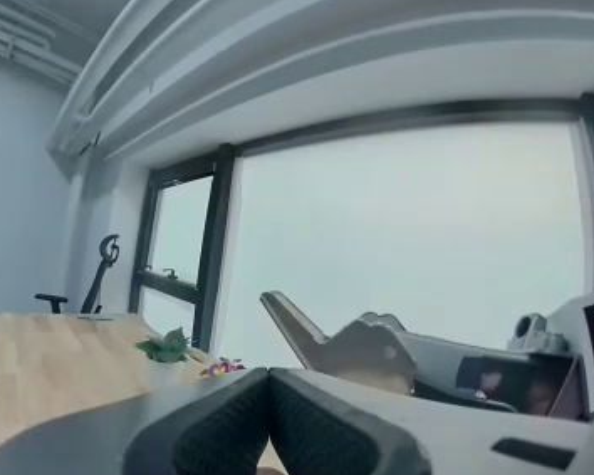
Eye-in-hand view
> What's the camera's distance to point column 440, row 232? [mm]
887
> whats closer to the camera point column 415, row 153 or point column 128, row 294
point column 415, row 153
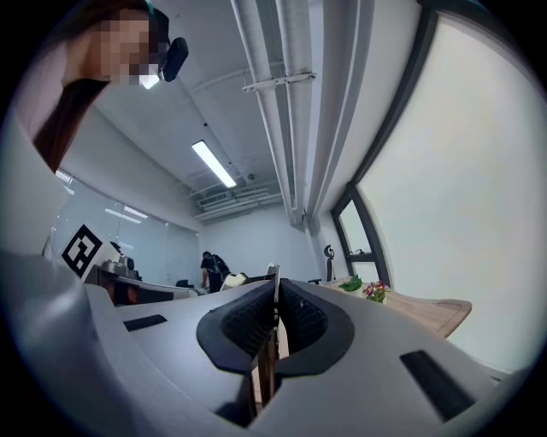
> What's the camera's distance to point column 242, row 239? [mm]
3469
> whats closer to the camera point column 265, row 246 or point column 337, row 272
point column 337, row 272
